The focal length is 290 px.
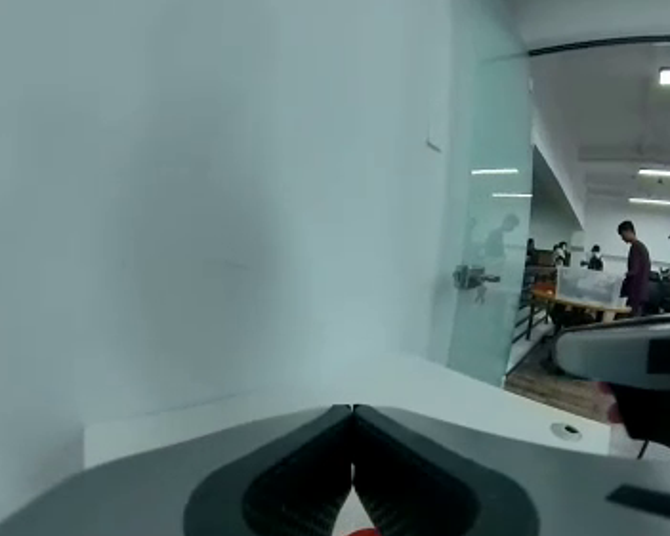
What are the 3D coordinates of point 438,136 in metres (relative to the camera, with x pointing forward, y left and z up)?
(0.784, -0.307, 0.396)

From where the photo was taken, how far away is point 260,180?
1.603 ft

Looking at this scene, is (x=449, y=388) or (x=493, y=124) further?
(x=493, y=124)

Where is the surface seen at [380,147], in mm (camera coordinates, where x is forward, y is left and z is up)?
(652, -109, 289)

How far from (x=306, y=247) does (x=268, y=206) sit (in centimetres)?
11.5

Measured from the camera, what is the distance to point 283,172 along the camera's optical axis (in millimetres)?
513

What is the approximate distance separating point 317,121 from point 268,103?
110 mm

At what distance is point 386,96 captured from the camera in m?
0.635

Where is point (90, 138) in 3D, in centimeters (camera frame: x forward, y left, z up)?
(31.3, 34.2, 17.8)

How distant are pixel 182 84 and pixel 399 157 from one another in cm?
51.8

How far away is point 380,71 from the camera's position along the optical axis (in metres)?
0.612

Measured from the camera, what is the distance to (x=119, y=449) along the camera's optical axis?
0.326 m

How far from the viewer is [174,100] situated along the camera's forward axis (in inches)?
14.69

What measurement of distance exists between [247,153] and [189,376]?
1.312 ft

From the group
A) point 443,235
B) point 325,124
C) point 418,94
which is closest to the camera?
point 325,124

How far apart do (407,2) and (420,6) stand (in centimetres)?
6.9

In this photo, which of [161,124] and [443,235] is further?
[443,235]

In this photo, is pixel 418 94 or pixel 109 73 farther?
pixel 418 94

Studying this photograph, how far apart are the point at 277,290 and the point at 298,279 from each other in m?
0.050

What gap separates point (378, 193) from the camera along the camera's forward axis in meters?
0.673

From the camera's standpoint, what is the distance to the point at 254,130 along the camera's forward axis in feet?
1.523

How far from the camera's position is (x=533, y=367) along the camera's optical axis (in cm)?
208.2

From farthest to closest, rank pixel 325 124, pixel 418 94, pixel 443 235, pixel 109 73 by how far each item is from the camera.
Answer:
pixel 443 235
pixel 418 94
pixel 325 124
pixel 109 73
